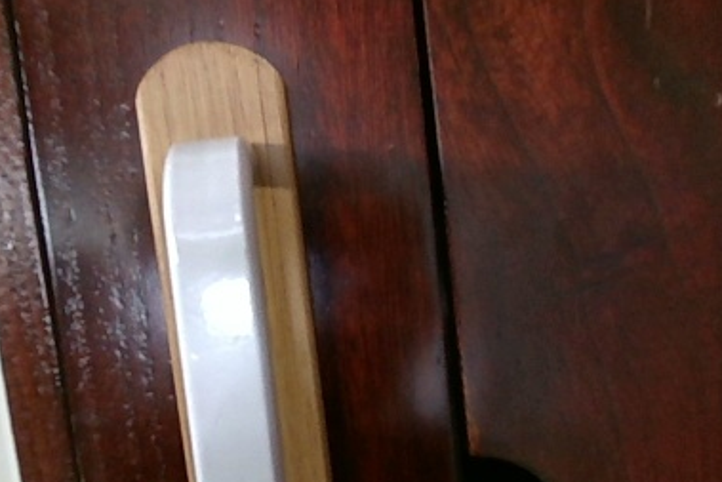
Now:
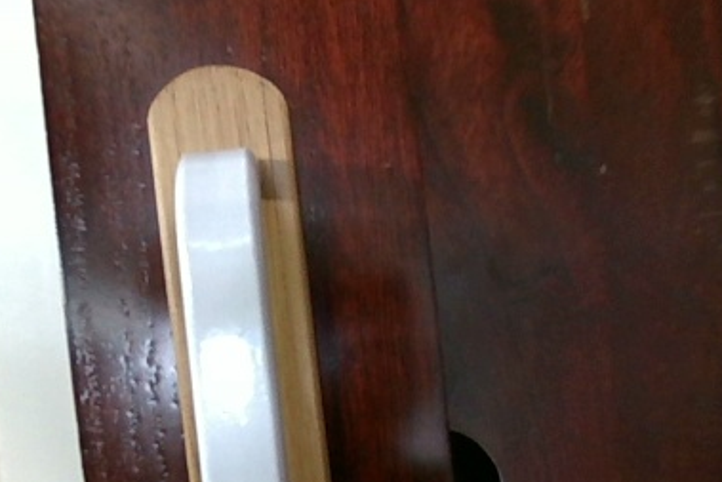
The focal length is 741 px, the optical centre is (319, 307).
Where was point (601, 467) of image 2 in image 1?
out of view
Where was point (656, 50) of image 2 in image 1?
out of view
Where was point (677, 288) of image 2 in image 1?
out of view
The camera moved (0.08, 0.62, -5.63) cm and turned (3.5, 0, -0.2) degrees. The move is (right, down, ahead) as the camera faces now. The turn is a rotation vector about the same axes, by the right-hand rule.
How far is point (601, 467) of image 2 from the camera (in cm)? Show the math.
In image 1: out of view, so can't triangulate
Depth by eye ≈ 20.9 cm
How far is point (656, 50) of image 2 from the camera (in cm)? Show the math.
In image 1: out of view, so can't triangulate
Depth by eye ≈ 20.1 cm
